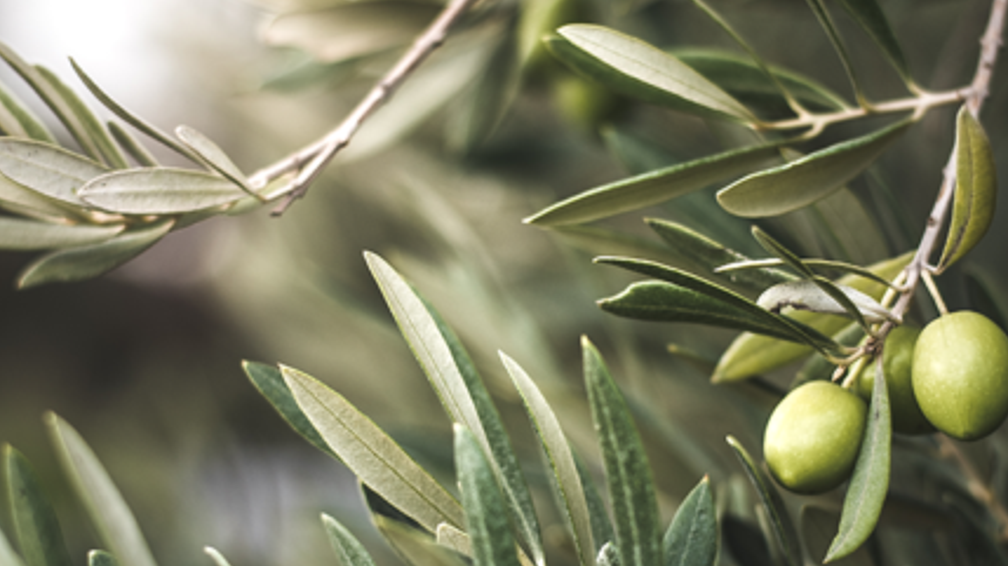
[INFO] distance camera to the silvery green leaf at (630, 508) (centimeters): 16
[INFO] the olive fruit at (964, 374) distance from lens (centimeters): 16
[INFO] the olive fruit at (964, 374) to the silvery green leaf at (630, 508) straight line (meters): 0.05
